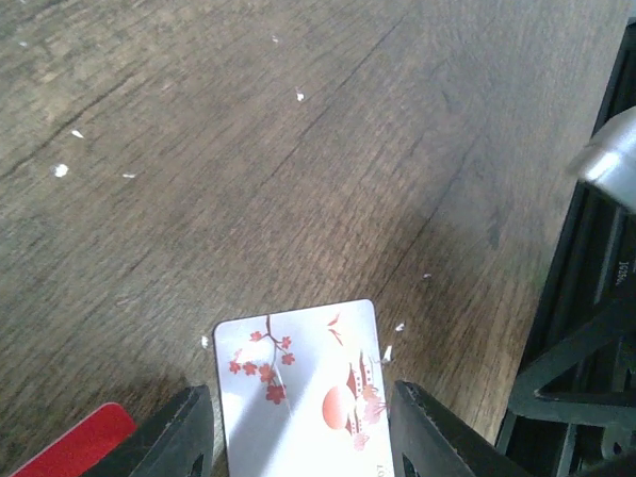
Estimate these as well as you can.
How far is the white card seen at (303,392) from where the picture was taken? Round it.
12 cm.
